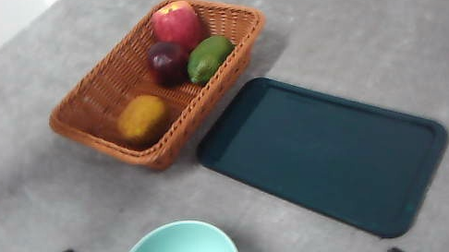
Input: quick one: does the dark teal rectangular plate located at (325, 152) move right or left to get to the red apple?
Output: left
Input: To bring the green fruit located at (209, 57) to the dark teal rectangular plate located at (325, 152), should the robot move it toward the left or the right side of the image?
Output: right
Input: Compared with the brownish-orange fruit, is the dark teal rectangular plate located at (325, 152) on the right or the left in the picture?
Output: right
